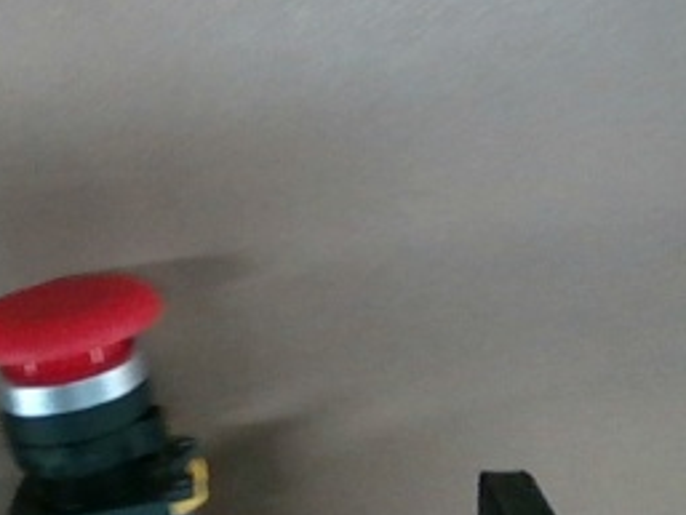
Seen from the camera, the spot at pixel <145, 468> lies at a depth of 20.6 centimeters.
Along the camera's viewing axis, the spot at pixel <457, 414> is 23.1 centimeters out.
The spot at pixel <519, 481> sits 15.2 centimeters from the camera.
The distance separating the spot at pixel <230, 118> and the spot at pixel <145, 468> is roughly 7.2 centimeters.
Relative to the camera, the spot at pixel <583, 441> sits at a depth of 23.4 centimeters.
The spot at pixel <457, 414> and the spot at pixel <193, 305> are 6.1 centimeters apart.
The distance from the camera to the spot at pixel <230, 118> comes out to 21.3 centimeters.
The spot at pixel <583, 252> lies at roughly 22.5 centimeters from the camera.
